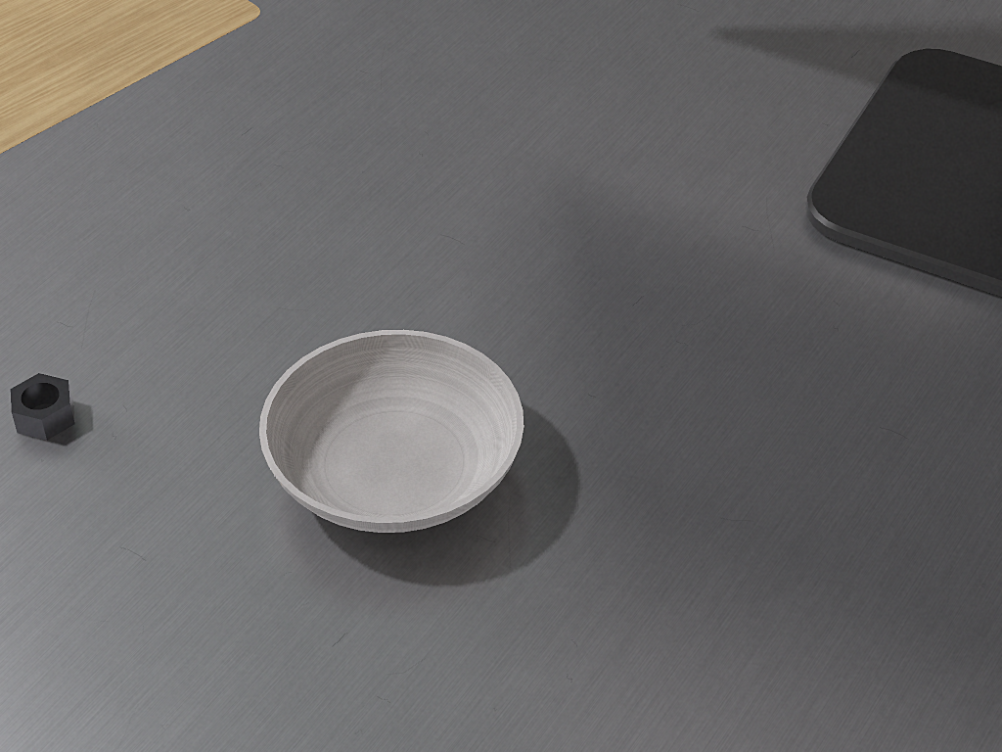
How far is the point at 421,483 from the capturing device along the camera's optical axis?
0.807 m

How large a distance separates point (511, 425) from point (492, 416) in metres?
0.017

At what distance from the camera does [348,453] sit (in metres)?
0.819

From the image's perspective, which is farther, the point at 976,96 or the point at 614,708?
the point at 976,96

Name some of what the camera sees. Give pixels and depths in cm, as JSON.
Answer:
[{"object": "nut", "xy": [39, 396], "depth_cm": 84.1}]

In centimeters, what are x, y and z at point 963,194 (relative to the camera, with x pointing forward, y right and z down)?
(93.3, 23.1, -9.1)

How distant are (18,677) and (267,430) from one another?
144 millimetres

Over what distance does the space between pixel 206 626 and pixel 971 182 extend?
447 mm

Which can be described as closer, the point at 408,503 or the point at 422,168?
the point at 408,503

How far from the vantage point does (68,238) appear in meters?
0.925

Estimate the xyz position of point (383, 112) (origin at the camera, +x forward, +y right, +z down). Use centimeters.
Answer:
(99.7, -6.3, -14.1)

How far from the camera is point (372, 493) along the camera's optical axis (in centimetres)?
80.3

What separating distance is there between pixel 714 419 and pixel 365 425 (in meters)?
0.157

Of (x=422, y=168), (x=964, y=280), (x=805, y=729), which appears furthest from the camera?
(x=422, y=168)

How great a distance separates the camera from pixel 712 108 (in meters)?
0.999

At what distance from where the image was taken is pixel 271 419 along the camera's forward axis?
803 millimetres

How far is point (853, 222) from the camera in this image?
91.8 centimetres

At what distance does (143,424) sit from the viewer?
32.94 inches
